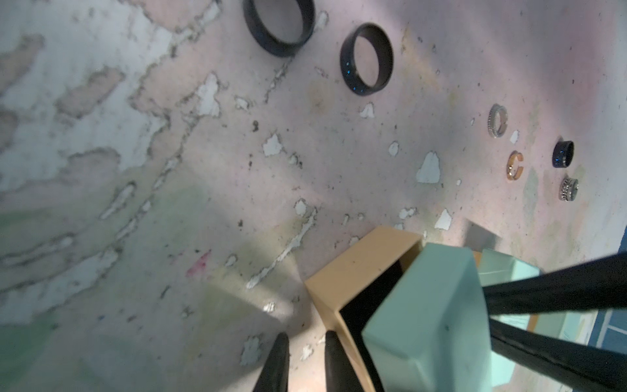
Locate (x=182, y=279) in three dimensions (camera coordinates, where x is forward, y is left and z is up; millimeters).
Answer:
(73, 41, -21)

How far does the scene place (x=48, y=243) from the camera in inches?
2.23

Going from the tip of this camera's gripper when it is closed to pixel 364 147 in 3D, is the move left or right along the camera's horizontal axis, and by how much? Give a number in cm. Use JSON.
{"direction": "right", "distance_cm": 2.6}

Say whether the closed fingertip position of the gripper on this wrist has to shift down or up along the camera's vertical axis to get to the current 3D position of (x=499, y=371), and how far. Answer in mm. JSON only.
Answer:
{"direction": "down", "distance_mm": 45}

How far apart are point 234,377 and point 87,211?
0.074m

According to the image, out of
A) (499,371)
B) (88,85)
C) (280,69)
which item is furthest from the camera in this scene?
(499,371)

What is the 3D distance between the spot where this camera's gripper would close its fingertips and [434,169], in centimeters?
10.7

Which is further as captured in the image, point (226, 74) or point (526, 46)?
point (526, 46)

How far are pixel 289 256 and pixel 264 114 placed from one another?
51mm

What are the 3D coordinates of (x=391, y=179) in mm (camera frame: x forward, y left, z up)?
(110, -42, 14)

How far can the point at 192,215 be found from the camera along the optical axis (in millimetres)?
71

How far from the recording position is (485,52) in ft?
0.427

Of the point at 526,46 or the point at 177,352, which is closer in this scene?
the point at 177,352

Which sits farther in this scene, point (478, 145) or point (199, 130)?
point (478, 145)

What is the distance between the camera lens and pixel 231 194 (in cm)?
7.6

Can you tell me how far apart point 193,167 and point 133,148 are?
1.5cm

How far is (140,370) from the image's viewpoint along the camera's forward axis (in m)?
0.071

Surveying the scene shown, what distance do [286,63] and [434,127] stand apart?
0.288 feet

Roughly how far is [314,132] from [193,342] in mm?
85

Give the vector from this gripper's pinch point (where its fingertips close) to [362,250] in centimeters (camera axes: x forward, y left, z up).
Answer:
(0.4, -2.5, 3.3)

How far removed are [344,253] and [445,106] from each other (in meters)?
0.095

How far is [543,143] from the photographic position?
0.187m

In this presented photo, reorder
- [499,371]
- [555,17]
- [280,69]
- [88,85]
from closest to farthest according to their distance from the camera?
[88,85], [280,69], [499,371], [555,17]

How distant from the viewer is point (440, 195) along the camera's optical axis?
13.1 cm

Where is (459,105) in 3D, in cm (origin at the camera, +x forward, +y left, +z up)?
(12.7, -8.9, 5.7)

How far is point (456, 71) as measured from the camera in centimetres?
12.1

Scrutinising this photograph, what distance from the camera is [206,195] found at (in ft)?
0.237
